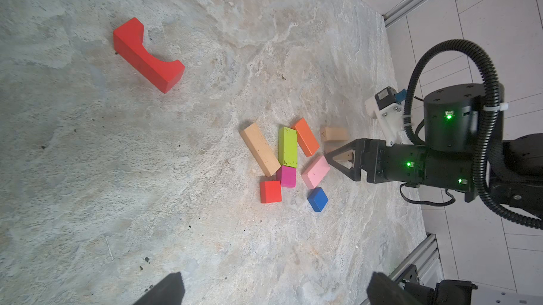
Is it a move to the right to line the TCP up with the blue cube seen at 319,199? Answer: yes
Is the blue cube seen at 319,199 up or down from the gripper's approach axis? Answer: down
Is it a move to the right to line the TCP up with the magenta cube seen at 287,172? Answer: yes
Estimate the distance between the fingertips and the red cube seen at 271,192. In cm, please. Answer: 20.2
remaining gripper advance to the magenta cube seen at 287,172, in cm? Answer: 21.9
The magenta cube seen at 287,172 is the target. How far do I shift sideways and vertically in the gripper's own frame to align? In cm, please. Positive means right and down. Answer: (2.1, 6.0)
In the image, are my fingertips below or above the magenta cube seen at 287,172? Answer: below
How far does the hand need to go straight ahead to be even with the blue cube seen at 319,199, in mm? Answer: 230
